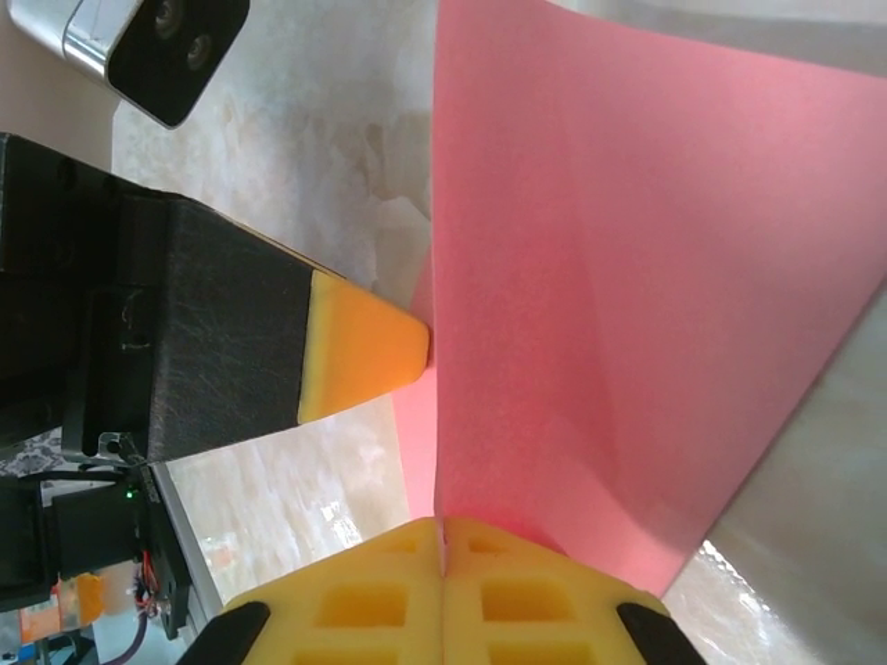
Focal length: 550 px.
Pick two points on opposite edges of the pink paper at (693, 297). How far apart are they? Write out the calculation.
Actual size ≈ 9.0 cm
Opposite edges: (435, 297), (871, 297)
Size in the image = 871 − 435 = 436 px
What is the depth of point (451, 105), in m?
0.134
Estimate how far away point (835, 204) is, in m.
0.075
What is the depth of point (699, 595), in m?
0.094
